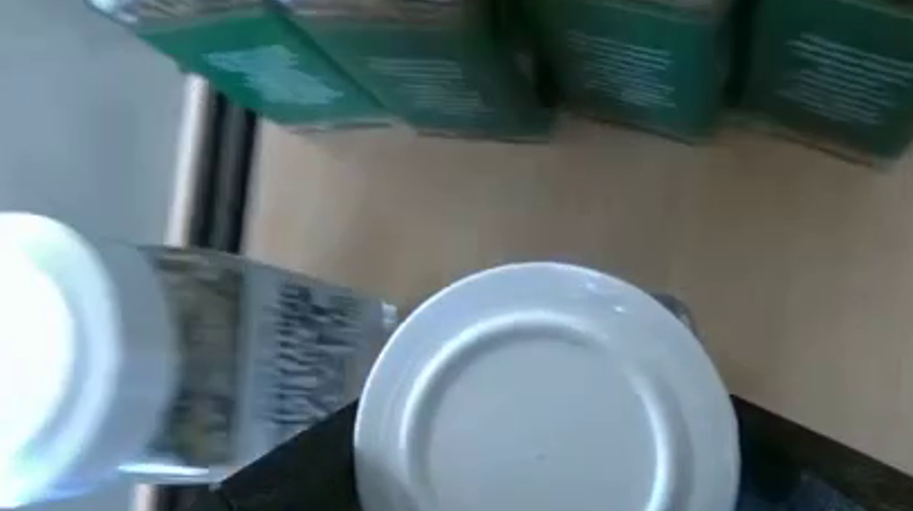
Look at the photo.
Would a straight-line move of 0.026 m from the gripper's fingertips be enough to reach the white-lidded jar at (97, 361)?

no

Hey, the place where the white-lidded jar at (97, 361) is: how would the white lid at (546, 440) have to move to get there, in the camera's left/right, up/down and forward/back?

left 0.059 m, then up 0.007 m, then forward 0.018 m

